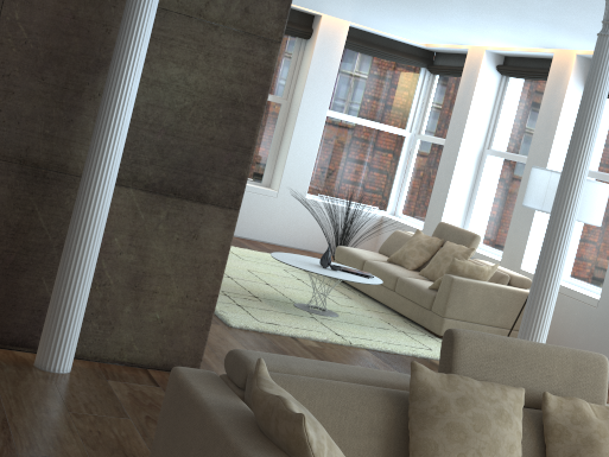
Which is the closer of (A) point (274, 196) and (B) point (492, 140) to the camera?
(B) point (492, 140)

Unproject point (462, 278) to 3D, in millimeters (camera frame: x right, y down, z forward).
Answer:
(1429, 449, 9508)

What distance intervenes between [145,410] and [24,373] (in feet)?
2.19

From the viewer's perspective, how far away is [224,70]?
598 centimetres

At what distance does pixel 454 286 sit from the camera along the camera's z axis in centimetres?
944

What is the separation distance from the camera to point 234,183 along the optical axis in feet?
20.1

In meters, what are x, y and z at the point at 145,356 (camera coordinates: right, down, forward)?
(-0.91, 0.73, 6.12)

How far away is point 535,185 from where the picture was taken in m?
8.91

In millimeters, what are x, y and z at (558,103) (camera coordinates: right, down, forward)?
(2675, -1311, 10929)

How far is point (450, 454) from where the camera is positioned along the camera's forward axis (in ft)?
12.4

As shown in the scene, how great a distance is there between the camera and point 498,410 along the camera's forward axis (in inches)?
155

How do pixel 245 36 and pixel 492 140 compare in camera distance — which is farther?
pixel 492 140

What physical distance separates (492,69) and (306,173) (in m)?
2.75

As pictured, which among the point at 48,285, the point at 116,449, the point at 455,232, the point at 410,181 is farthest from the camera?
the point at 410,181

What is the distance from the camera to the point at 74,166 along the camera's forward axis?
18.9 ft

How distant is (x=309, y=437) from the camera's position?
3.14 meters

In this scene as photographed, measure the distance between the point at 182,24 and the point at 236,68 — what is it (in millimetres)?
400

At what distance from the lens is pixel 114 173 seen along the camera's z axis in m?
5.57

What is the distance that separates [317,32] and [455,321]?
5.21 meters

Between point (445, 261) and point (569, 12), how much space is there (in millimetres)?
2997

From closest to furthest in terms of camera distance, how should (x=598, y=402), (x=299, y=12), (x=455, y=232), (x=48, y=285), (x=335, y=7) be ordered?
(x=598, y=402)
(x=48, y=285)
(x=455, y=232)
(x=335, y=7)
(x=299, y=12)

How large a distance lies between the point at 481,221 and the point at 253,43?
275 inches

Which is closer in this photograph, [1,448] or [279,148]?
[1,448]
